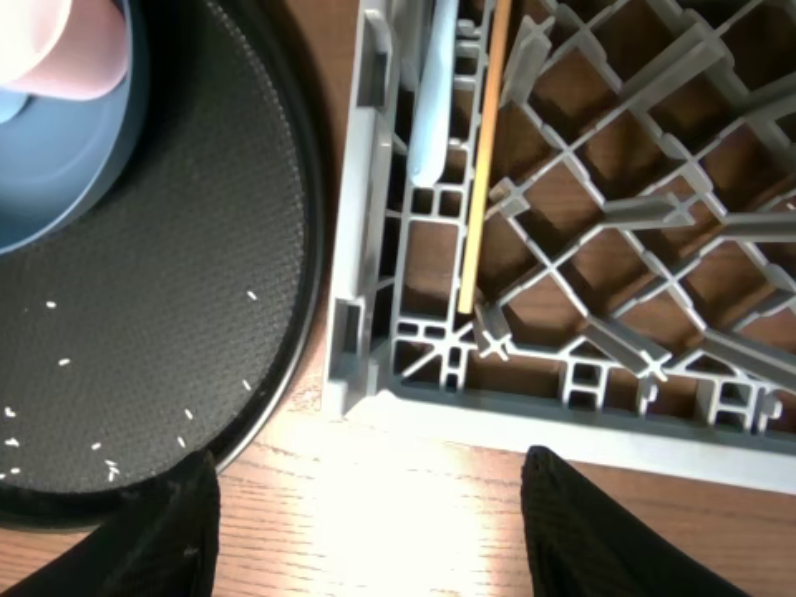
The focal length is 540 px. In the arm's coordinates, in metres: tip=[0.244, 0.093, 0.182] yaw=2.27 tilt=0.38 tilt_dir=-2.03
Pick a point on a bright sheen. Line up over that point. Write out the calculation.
Bright sheen: pixel (392, 499)
Where the gripper would land: (427, 339)
Gap right in the image ≈ -0.019 m
Gap up in the image ≈ -0.095 m
Image right, in the arm's axes = (cos(yaw), sin(yaw)) = (cos(2.27), sin(2.27)) = (-0.644, 0.765)
Image up, in the arm's axes = (-sin(yaw), cos(yaw)) = (-0.765, -0.644)
Move = gap right × image right + gap up × image up = -0.019 × (-0.644, 0.765) + (-0.095) × (-0.765, -0.644) = (0.085, 0.047) m
New position = tip + move = (0.244, 0.093) + (0.085, 0.047) = (0.329, 0.140) m
Length of the move = √(0.085² + 0.047²) = 0.097 m
Lined up to begin with (within 0.02 m)? 0.097 ≥ 0.02, so no
